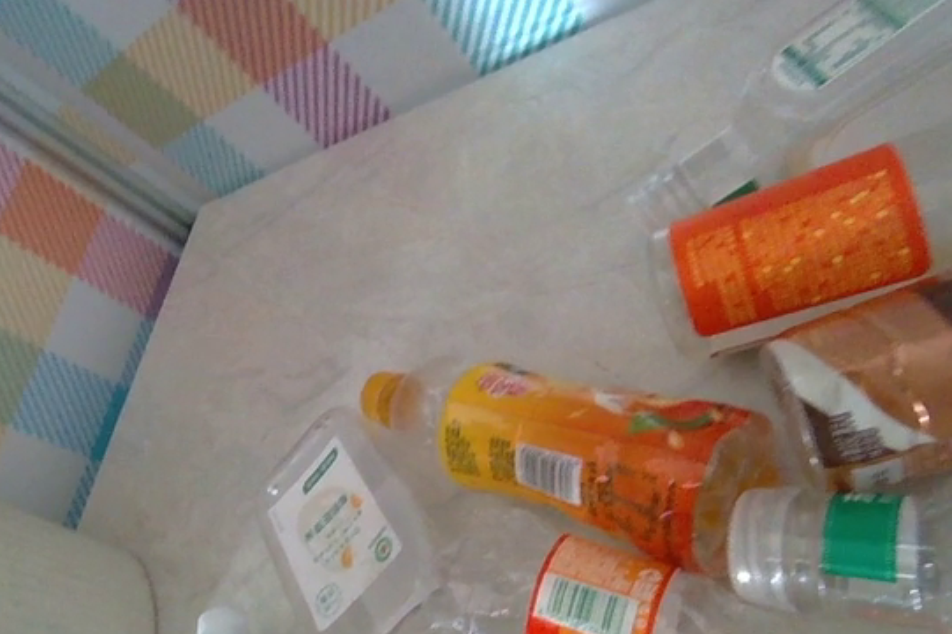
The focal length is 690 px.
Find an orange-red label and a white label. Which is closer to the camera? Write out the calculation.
Orange-red label: pixel (836, 233), depth: about 23.4 cm
White label: pixel (336, 534), depth: about 34.6 cm
Depths: 23.4 < 34.6
Answer: orange-red label
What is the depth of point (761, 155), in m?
0.281
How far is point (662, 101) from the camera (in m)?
0.385
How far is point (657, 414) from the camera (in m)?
0.251
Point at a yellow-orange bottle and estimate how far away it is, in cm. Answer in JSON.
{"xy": [653, 471], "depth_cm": 23.7}
